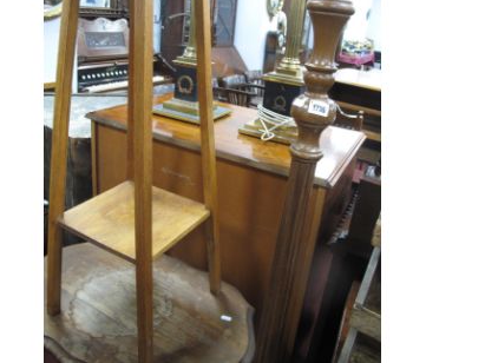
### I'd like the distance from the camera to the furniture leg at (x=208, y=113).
The depth is 1.065 m.

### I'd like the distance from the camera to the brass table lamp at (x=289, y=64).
The depth is 1.253 m.

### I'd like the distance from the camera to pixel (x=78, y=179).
The depth is 1.540 m.

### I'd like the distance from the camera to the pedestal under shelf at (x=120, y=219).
The depth is 1.073 m.

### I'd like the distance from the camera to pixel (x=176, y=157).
The depth is 1.251 m.

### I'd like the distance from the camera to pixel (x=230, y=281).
The depth is 1.280 m.

